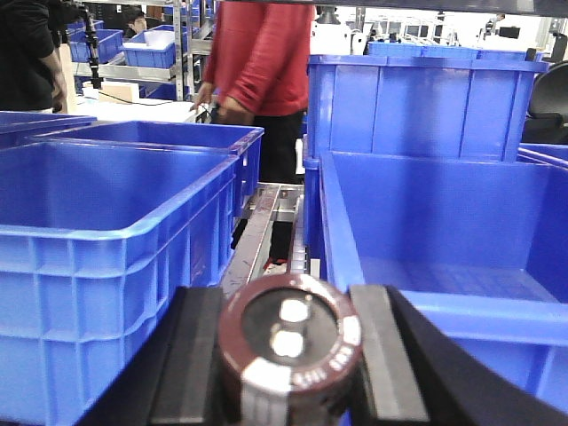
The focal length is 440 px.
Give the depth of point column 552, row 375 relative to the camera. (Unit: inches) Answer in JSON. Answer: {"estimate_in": 8.7}
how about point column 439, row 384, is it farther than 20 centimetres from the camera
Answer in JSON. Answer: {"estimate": false}
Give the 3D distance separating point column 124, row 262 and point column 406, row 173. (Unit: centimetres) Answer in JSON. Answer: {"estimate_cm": 46.1}
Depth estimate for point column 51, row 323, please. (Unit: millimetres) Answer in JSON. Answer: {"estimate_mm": 306}
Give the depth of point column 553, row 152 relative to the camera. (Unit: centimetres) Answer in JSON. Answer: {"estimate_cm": 77.1}
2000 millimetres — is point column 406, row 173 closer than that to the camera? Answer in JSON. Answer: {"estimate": true}
